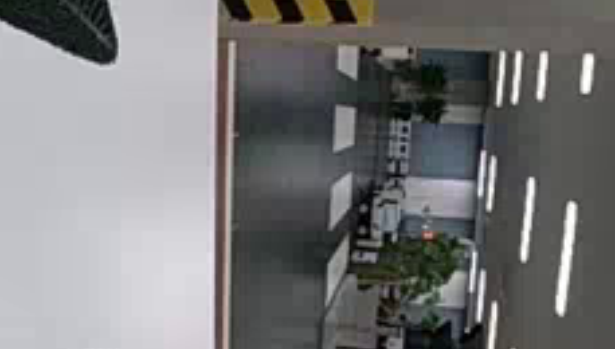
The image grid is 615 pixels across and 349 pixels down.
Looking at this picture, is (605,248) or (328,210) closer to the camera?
(605,248)

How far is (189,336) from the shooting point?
1.736ft

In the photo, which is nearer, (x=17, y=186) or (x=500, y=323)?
(x=17, y=186)

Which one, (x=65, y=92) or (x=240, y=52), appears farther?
(x=240, y=52)

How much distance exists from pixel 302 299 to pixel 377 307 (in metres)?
3.757

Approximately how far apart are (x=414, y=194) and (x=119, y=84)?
31.381ft

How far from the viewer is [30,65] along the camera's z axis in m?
0.311

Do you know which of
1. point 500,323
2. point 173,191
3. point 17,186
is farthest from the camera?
point 500,323

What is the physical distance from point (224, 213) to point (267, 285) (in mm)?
1252

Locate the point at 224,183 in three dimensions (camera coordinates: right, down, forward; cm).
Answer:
(-43.6, 5.4, 313.9)

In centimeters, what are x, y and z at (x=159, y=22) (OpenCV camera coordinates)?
(-10.9, -11.2, 44.6)

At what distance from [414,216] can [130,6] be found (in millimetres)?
9600

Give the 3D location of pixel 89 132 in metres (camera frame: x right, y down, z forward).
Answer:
(-0.132, -0.025, 0.366)

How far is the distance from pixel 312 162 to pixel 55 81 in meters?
5.286

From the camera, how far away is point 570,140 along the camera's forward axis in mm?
6522

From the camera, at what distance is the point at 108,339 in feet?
1.297

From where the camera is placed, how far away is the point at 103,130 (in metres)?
0.379

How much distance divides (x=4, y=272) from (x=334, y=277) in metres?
7.077

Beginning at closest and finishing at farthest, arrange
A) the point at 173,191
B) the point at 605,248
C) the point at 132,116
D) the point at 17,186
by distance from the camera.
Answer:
the point at 17,186 < the point at 132,116 < the point at 173,191 < the point at 605,248

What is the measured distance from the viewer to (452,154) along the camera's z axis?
9.583m

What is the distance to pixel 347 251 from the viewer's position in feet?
27.867

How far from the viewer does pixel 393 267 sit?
8.829m

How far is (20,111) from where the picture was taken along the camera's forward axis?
305mm
